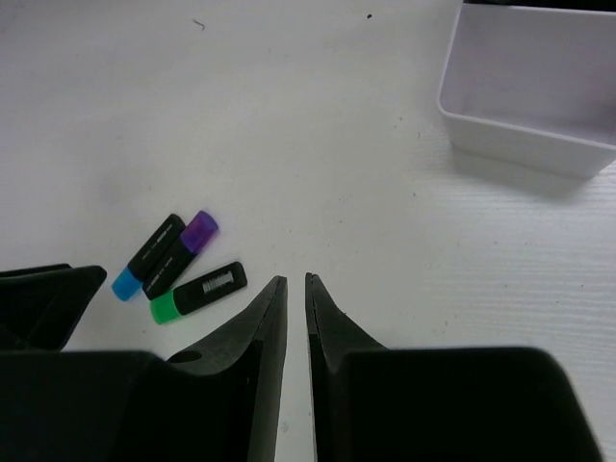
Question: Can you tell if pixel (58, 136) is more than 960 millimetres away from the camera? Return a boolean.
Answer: False

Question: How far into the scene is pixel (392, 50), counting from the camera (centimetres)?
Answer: 29.4 centimetres

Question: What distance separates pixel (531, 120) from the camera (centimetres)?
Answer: 24.6 centimetres

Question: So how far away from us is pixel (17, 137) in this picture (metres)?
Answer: 0.517 metres

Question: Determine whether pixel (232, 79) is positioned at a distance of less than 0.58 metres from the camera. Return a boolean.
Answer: True

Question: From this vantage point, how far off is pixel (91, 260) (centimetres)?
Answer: 42.8 centimetres

